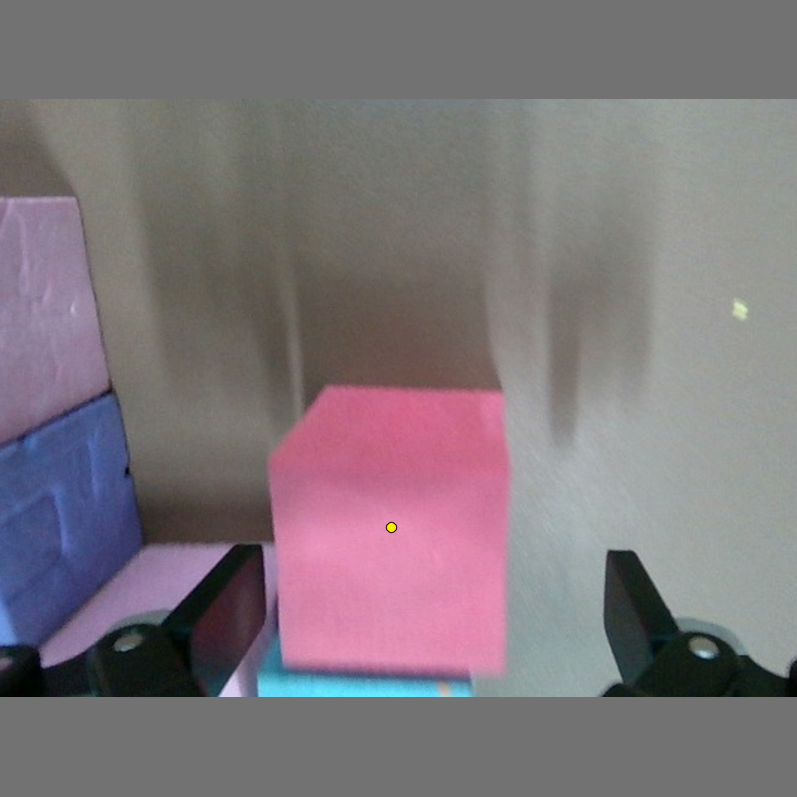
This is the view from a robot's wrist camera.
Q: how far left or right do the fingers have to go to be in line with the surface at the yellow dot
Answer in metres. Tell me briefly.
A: It comes to 0.008m left.
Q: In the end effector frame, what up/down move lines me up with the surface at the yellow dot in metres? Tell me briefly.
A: A correction of 0.027m up.
